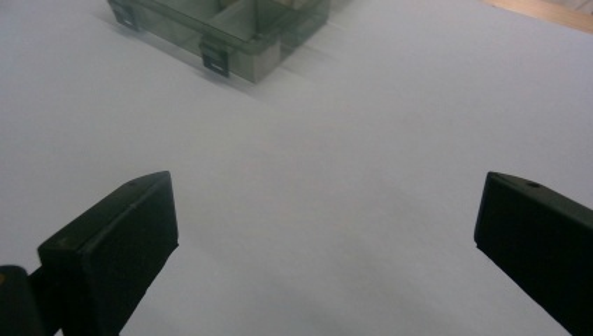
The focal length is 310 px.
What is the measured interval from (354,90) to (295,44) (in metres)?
0.07

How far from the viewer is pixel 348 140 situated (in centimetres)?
23.6

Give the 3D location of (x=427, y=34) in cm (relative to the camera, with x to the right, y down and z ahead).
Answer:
(13.9, -14.1, 31.9)

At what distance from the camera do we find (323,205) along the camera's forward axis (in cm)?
20.4

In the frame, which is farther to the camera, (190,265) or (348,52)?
(348,52)

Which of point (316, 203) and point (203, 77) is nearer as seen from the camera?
point (316, 203)

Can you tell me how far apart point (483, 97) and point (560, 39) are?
5.76 inches

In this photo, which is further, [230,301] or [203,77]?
[203,77]

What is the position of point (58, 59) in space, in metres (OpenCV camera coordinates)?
(-0.219, -0.099, 0.277)

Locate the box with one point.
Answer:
(231, 35)

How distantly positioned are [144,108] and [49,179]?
8.3cm

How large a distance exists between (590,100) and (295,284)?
0.31 m

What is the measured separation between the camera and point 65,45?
28.9cm

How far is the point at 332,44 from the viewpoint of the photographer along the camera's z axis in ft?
1.00

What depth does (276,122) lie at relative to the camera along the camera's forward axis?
0.801 feet

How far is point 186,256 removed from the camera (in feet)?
0.60

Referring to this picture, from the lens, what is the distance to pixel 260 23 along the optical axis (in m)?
0.29

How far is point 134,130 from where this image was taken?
23.5cm
